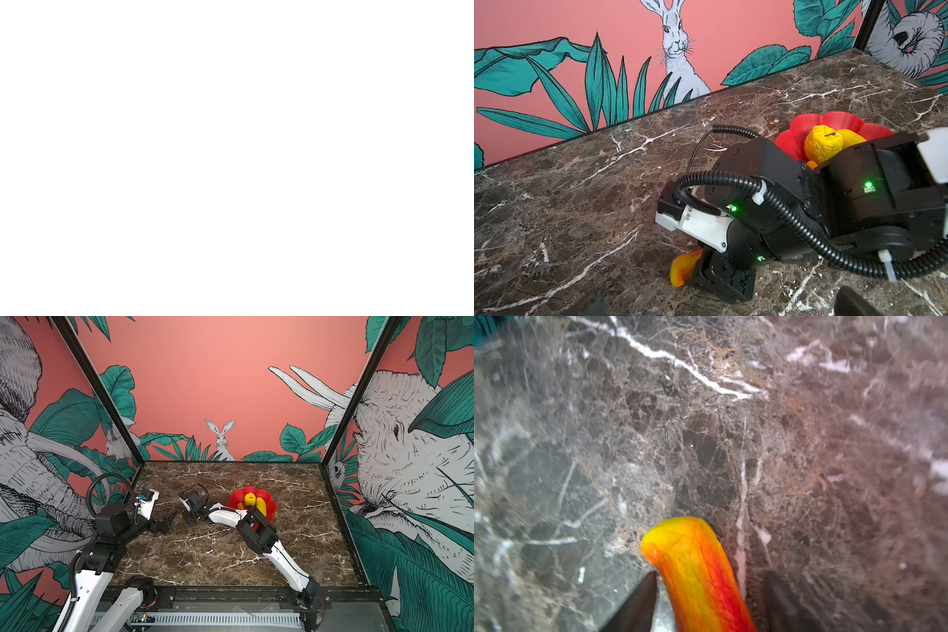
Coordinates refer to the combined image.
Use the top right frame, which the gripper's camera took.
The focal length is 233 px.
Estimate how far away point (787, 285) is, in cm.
34.1
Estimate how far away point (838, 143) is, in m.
0.431
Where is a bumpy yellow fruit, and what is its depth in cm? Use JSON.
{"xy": [822, 141], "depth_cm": 43.3}
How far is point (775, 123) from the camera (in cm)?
57.1
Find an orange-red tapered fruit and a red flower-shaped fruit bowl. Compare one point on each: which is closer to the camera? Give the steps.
Orange-red tapered fruit: at (683, 269), depth: about 32.5 cm
Red flower-shaped fruit bowl: at (792, 127), depth: about 50.5 cm
Depths: 32.5 < 50.5
Closer to the camera: orange-red tapered fruit
